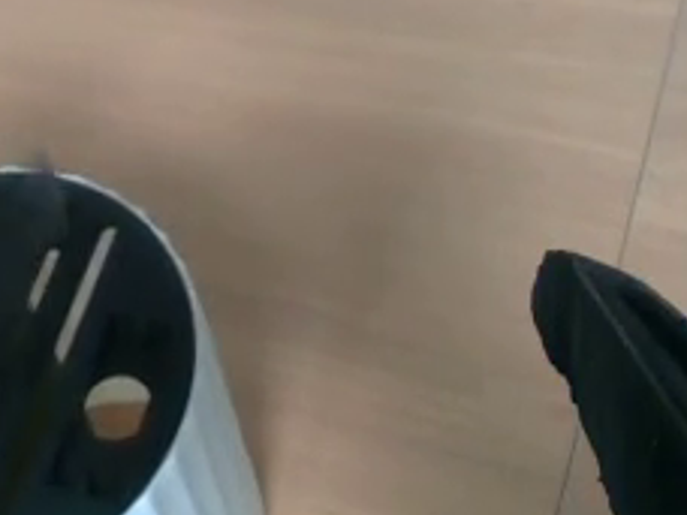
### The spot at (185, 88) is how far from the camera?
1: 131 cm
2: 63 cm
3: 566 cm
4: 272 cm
2: 63 cm

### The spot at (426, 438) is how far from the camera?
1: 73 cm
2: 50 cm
2: 50 cm

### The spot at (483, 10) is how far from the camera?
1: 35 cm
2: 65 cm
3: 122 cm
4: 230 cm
2: 65 cm

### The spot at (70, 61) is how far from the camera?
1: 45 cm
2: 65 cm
2: 65 cm

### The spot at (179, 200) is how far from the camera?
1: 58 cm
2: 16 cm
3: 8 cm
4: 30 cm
1: 58 cm

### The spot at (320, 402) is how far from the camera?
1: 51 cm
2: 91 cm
1: 51 cm

